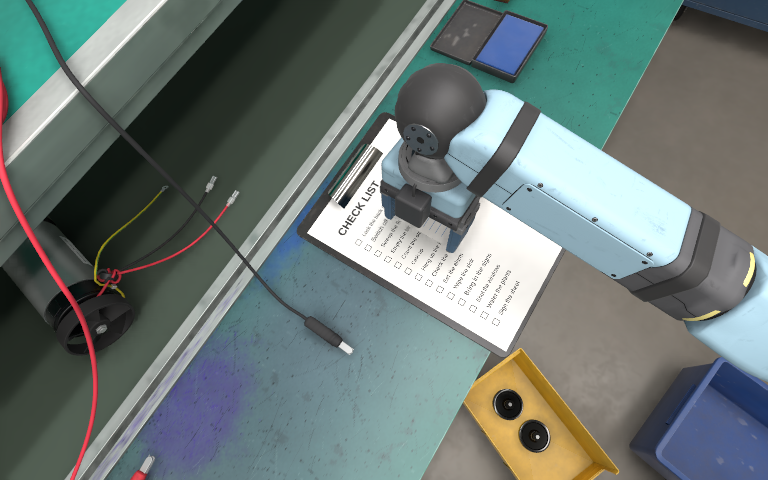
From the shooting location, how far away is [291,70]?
0.70 m

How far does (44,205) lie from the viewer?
344 millimetres

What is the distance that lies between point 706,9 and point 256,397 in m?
1.79

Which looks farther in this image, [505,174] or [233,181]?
[233,181]

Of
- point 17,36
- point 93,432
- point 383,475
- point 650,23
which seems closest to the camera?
point 17,36

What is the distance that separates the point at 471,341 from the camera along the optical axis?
52.3cm

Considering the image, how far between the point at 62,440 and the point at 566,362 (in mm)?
1151

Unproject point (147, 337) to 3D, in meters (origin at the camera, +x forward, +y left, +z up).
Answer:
(0.571, 0.311, -0.128)

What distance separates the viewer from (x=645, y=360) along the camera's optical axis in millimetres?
1208

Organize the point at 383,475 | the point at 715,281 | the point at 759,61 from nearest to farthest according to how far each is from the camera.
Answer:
the point at 715,281, the point at 383,475, the point at 759,61

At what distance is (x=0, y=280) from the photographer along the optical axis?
62.5 cm

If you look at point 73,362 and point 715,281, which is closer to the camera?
point 715,281

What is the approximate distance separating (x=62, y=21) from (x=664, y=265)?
0.51 meters

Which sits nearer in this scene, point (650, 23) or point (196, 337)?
point (196, 337)

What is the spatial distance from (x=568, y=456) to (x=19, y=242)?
1.25 m

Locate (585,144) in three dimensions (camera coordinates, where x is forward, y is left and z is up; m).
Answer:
(0.346, -0.161, 0.076)

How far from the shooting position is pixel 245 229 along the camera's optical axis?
24.02 inches

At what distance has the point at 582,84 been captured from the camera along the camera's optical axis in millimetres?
631

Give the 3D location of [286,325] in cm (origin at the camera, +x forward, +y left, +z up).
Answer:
(55.5, 12.5, -10.9)

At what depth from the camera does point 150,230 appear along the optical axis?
2.055ft

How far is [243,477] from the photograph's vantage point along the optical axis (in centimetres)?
49.8

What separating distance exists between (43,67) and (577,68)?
0.64 meters

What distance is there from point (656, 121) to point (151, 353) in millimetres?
1606
